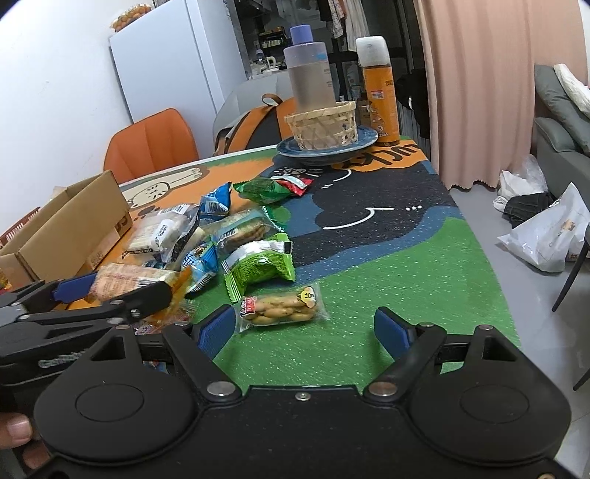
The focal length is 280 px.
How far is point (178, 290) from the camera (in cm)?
17.0
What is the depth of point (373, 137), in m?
0.388
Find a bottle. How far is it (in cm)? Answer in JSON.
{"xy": [371, 50], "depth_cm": 33.0}
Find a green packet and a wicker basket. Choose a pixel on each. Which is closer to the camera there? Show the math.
Green packet: at (257, 261), depth ~ 20.7 cm
Wicker basket: at (330, 127), depth ~ 36.8 cm
Comparison: 20.7 < 36.8
Closer: green packet
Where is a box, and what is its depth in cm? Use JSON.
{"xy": [72, 248], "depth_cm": 25.8}
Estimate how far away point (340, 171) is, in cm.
38.0
